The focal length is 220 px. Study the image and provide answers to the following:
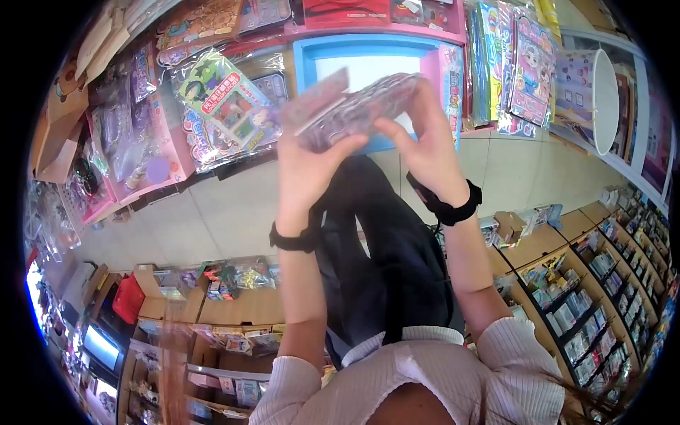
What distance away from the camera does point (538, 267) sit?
131.4cm

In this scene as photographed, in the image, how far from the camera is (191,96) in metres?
0.178

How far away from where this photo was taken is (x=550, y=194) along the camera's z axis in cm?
142.6

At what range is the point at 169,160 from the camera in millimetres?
224

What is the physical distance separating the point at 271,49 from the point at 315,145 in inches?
6.74

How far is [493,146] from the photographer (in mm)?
1140

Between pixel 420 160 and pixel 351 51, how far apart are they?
18.6cm

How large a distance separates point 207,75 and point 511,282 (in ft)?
5.811

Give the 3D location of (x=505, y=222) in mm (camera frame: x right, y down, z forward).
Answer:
(1090, 24, 1311)

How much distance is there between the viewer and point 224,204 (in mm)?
1294

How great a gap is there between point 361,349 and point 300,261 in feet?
0.755

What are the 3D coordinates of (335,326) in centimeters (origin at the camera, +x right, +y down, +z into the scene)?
(-3.9, 22.1, 41.0)

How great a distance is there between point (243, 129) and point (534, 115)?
428 millimetres

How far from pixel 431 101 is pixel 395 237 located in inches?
16.13

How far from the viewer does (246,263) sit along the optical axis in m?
1.253

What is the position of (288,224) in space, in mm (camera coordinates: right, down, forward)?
(-75, 7, 240)

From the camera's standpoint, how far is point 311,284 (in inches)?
11.20

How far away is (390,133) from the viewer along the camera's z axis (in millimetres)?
196
